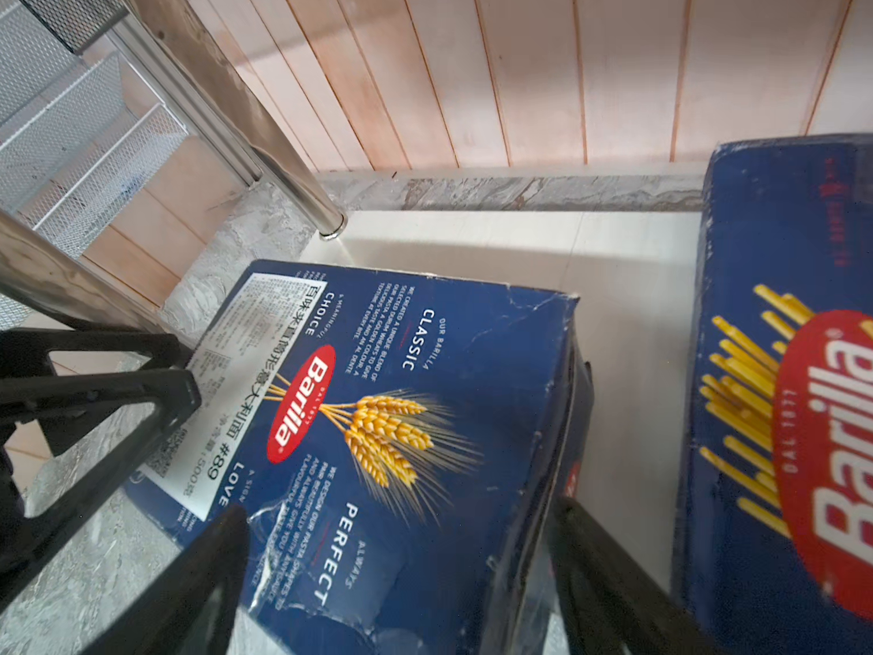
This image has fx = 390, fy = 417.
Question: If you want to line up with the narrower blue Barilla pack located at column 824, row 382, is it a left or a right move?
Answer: right

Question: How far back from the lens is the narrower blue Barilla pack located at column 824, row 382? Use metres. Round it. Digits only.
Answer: 0.12

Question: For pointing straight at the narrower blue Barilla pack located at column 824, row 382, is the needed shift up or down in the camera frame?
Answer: up

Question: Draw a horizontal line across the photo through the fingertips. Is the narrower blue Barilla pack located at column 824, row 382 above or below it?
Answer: above

